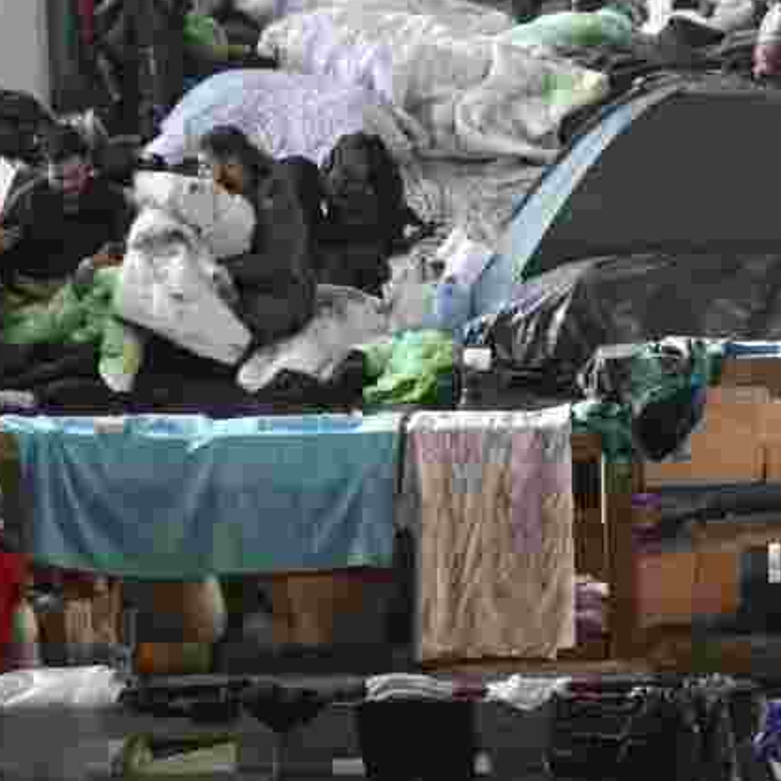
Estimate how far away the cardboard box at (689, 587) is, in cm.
1093.8
